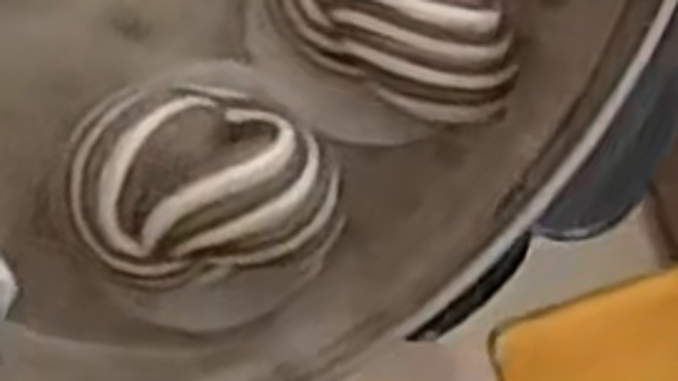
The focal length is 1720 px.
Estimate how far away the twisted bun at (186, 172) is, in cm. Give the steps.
Opposite edges: (64, 184), (340, 184)
True size ≈ 9.7 cm
Size in the image = 340 - 64 = 276 px
Distance from the camera = focal length × true size / size in the image = 1720 × 9.7 / 276 = 60.4 cm
